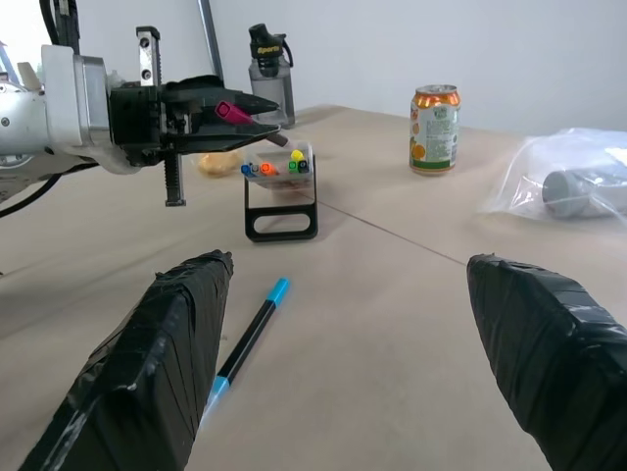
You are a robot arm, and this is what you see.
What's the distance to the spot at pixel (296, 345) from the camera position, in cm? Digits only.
28.2

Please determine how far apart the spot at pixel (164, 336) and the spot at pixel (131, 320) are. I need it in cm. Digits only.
0.7

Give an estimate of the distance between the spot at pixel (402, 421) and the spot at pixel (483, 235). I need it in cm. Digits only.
22.5

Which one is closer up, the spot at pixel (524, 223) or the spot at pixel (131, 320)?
spot at pixel (131, 320)

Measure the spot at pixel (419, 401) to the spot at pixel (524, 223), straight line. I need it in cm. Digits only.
24.6

